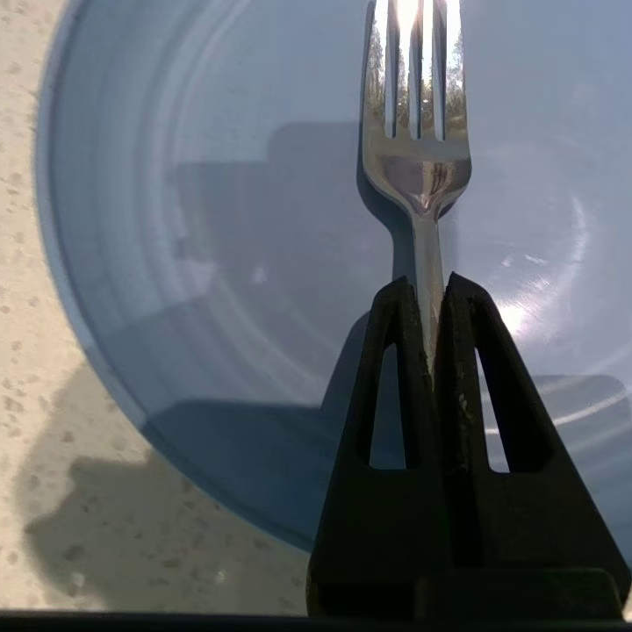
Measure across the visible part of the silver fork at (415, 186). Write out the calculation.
Physical span ≈ 2.1 cm
Endpoints: (376, 188), (466, 184)
Apparent span = sqrt((466 - 376)^2 + (188 - 184)^2) = 90 px
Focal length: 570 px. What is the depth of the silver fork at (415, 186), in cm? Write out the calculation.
Depth = focal length * physical span / apparent span = 570 * 2.1 / 90 = 13.3 cm
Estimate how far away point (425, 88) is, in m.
0.140
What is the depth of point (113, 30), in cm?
13.1
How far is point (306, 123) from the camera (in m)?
0.149
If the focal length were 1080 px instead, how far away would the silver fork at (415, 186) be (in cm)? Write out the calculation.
Depth = focal length * physical span / apparent span = 1080 * 2.1 / 90 = 25.2 cm
